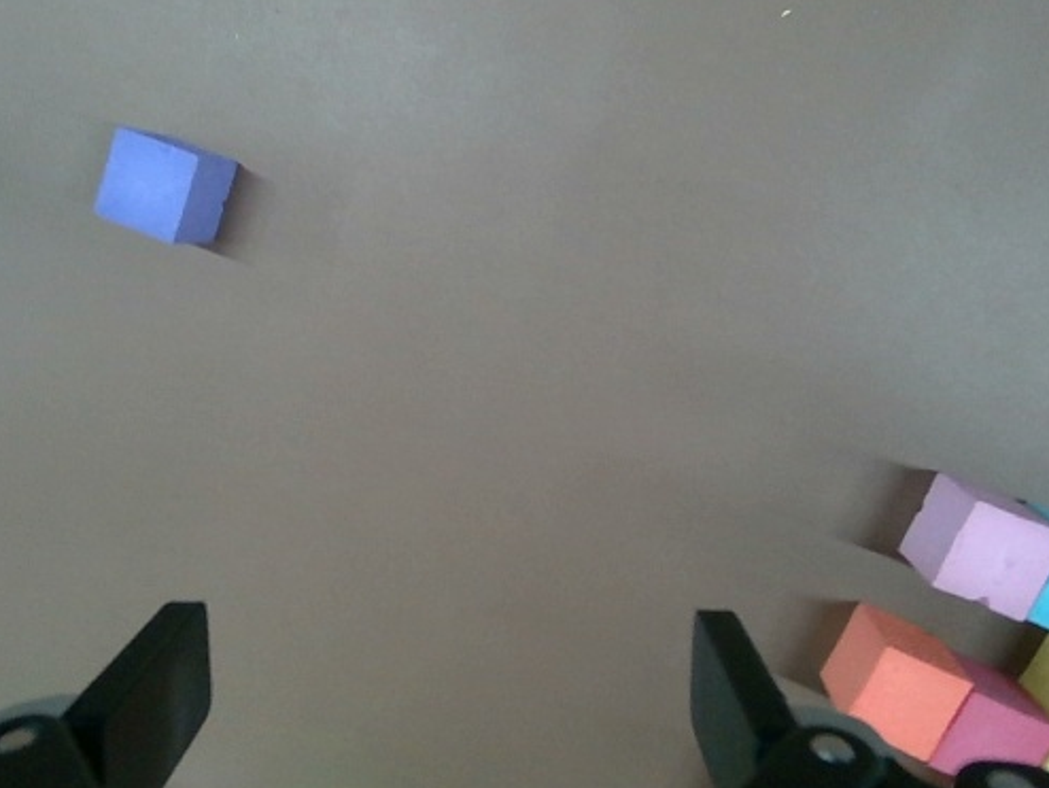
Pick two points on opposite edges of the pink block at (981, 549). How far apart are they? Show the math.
True size ≈ 6.7 cm
Opposite edges: (959, 595), (1007, 498)
Size in pixels = √((1007 − 959)² + (595 − 498)²) = 108 px
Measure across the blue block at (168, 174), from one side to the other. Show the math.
True size ≈ 6.3 cm
Opposite edges: (149, 234), (179, 141)
Size in pixels = √((179 − 149)² + (234 − 141)²) = 98 px
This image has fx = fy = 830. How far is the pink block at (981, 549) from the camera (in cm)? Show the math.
Depth = focal length × true size / size in pixels = 830 × 6.7 / 108 = 51.5 cm
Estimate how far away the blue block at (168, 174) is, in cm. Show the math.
Depth = focal length × true size / size in pixels = 830 × 6.3 / 98 = 53.4 cm
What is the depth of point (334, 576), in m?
0.617
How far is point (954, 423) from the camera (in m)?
0.548
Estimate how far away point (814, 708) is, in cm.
59.1
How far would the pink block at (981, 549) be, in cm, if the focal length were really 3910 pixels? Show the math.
Depth = focal length × true size / size in pixels = 3910 × 6.7 / 108 = 242.6 cm
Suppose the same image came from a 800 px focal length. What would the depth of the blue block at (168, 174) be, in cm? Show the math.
Depth = focal length × true size / size in pixels = 800 × 6.3 / 98 = 51.4 cm
